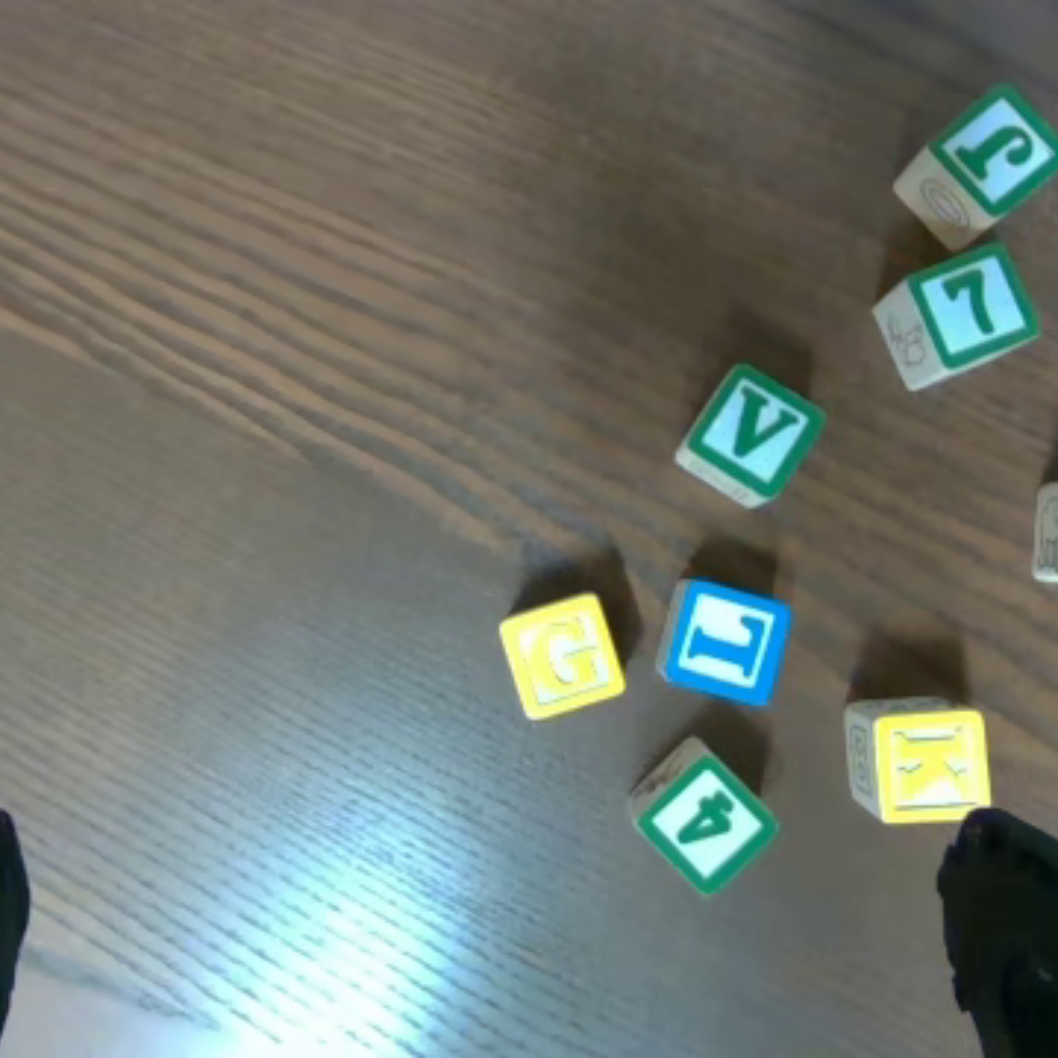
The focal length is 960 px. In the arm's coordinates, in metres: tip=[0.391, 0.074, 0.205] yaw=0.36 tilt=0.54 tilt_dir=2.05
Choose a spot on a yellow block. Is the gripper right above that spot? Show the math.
Yellow block: pixel (556, 636)
Spot straight below the gripper: (513, 695)
Offset right in the image: about 0.013 m
Offset up in the image: about 0.017 m
Image right, in the arm's axes = (cos(yaw), sin(yaw)) = (cos(0.36), sin(0.36)) = (0.936, 0.352)
Image up, in the arm's axes = (-sin(yaw), cos(yaw)) = (-0.352, 0.936)
Move = offset right * image right + offset up * image up = 0.013 * (0.936, 0.352) + 0.017 * (-0.352, 0.936) = (0.006, 0.020) m
Goal = tip + move = (0.391, 0.074) + (0.006, 0.020) = (0.397, 0.094) m
Length of the move = sqrt(0.006^2 + 0.020^2) = 0.021 m
Lined up (within 0.02 m)? 0.021 >= 0.02, so no
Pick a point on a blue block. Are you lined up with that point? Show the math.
Blue block: pixel (724, 636)
Spot straight below the gripper: (513, 695)
Offset right in the image: about 0.060 m
Offset up in the image: about 0.017 m
Image right, in the arm's axes = (cos(yaw), sin(yaw)) = (cos(0.36), sin(0.36)) = (0.936, 0.352)
Image up, in the arm's axes = (-sin(yaw), cos(yaw)) = (-0.352, 0.936)
Move = offset right * image right + offset up * image up = 0.060 * (0.936, 0.352) + 0.017 * (-0.352, 0.936) = (0.050, 0.037) m
Goal = tip + move = (0.391, 0.074) + (0.050, 0.037) = (0.441, 0.111) m
Length of the move = sqrt(0.050^2 + 0.037^2) = 0.062 m
Lined up (within 0.02 m)? 0.062 >= 0.02, so no
